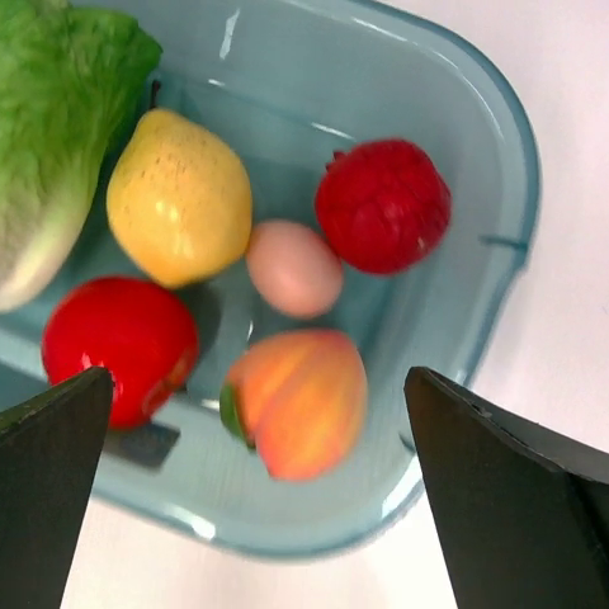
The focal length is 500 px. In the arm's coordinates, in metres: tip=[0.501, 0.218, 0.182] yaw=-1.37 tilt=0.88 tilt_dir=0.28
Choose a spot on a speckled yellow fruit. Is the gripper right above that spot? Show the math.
Speckled yellow fruit: at (178, 193)
Spot straight below the gripper: (279, 350)
Gap right in the picture: about -0.047 m
Gap up in the picture: about 0.074 m
Picture right, in the arm's axes = (cos(yaw), sin(yaw)) = (cos(-1.37), sin(-1.37)) = (0.199, -0.980)
Picture up, in the arm's axes = (-sin(yaw), cos(yaw)) = (0.980, 0.199)
Move = gap right * picture right + gap up * picture up = -0.047 * (0.199, -0.980) + 0.074 * (0.980, 0.199) = (0.063, 0.061) m
Target = tip + move = (0.501, 0.218) + (0.063, 0.061) = (0.564, 0.279) m
Distance to move = sqrt(0.063^2 + 0.061^2) = 0.088 m
Lined up (within 0.02 m)? 0.088 >= 0.02, so no
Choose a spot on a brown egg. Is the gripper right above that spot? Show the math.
Brown egg: at (297, 273)
Spot straight below the gripper: (279, 350)
Gap right in the picture: about 0.008 m
Gap up in the picture: about 0.039 m
Picture right, in the arm's axes = (cos(yaw), sin(yaw)) = (cos(-1.37), sin(-1.37)) = (0.199, -0.980)
Picture up, in the arm's axes = (-sin(yaw), cos(yaw)) = (0.980, 0.199)
Move = gap right * picture right + gap up * picture up = 0.008 * (0.199, -0.980) + 0.039 * (0.980, 0.199) = (0.040, 0.000) m
Target = tip + move = (0.501, 0.218) + (0.040, 0.000) = (0.541, 0.218) m
Distance to move = sqrt(0.040^2 + 0.000^2) = 0.040 m
Lined up (within 0.02 m)? 0.040 >= 0.02, so no
